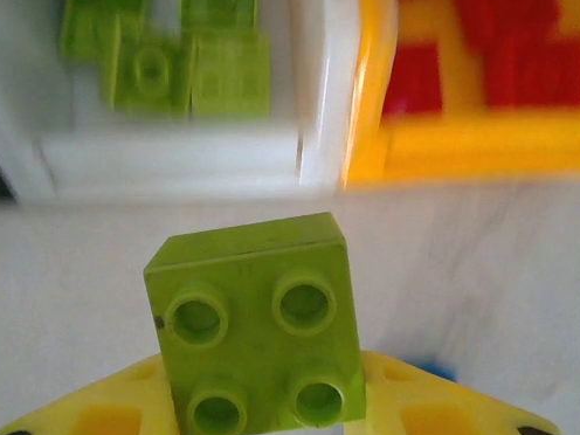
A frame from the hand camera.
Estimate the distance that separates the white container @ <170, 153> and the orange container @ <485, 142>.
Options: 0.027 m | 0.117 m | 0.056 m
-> 0.117 m
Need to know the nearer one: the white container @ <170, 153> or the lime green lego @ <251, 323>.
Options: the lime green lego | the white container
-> the lime green lego
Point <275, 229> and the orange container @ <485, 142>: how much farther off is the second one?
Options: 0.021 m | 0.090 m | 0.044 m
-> 0.090 m
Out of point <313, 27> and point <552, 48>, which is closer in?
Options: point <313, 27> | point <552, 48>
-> point <313, 27>
